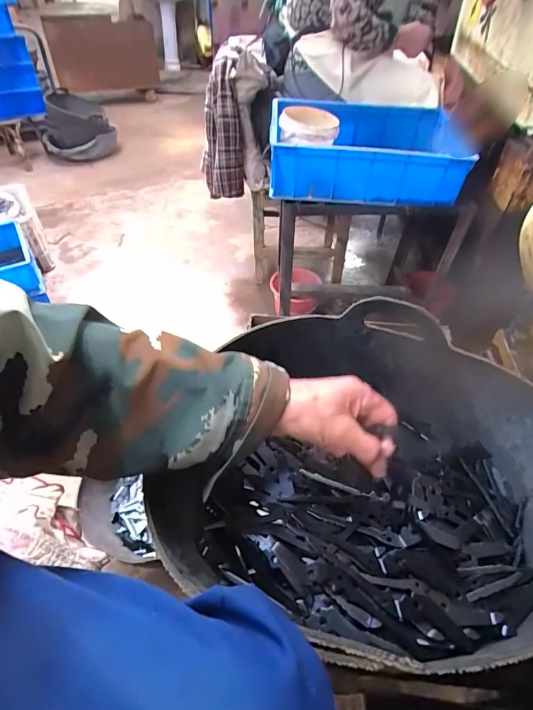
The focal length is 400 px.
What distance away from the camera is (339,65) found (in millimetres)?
1195

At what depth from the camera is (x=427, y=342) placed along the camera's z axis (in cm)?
49.7

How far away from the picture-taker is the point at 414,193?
1064mm

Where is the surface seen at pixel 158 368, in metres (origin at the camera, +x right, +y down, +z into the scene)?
(-0.086, 0.011, 0.317)

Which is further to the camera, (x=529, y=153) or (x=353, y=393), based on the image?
(x=529, y=153)

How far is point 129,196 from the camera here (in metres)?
2.643

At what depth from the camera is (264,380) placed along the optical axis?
0.342m

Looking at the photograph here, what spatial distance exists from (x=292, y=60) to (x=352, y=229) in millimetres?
1114

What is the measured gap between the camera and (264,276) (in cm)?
189.8

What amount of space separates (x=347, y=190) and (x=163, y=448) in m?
0.985

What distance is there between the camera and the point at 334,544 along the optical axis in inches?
15.16

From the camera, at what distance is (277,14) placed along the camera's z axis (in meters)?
1.302

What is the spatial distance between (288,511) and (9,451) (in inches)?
10.16

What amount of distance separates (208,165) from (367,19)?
656mm

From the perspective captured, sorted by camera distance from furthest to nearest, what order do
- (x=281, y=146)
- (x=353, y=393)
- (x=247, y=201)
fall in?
(x=247, y=201) → (x=281, y=146) → (x=353, y=393)

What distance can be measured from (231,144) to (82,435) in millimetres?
1293

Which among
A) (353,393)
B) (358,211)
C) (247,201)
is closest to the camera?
(353,393)

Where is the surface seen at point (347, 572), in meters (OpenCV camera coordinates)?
(0.074, 0.198, 0.361)

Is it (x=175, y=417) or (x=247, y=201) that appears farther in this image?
(x=247, y=201)

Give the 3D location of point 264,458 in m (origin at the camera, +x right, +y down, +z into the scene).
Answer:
(-0.002, 0.122, 0.469)

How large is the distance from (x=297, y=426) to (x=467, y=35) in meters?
0.438

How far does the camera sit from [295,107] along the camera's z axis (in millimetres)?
1103

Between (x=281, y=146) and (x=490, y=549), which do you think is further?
(x=281, y=146)
